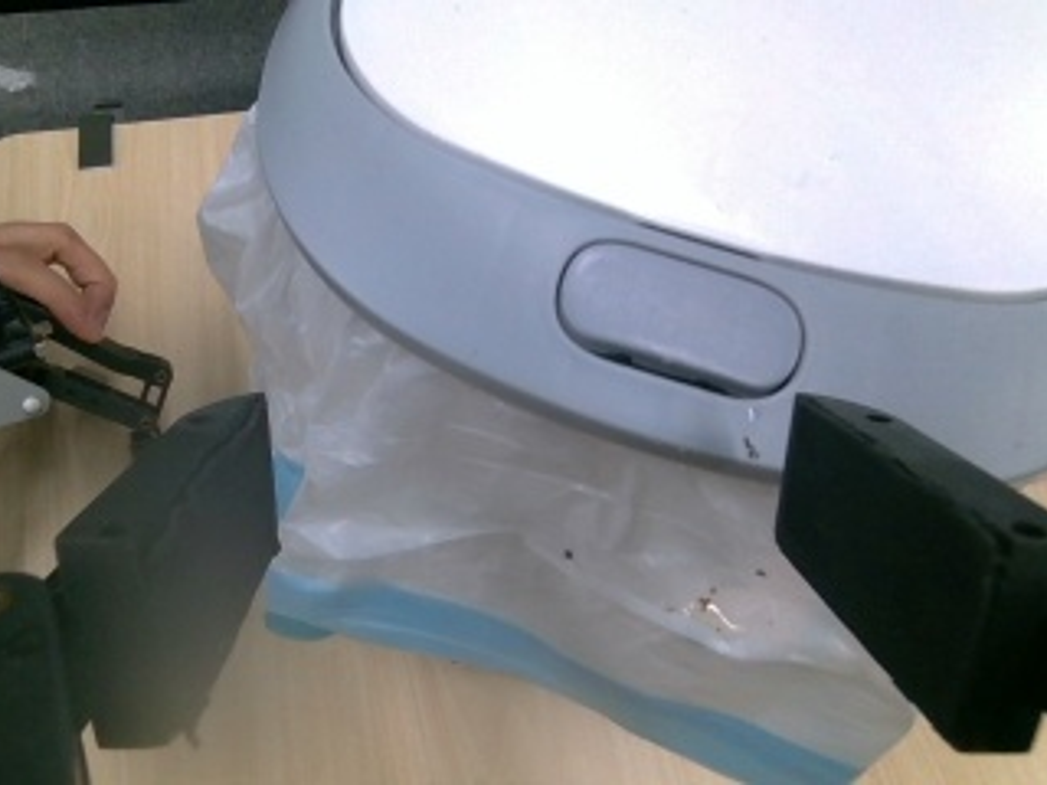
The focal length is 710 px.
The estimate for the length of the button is 4.0 centimeters.
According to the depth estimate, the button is 11.8 centimeters from the camera.
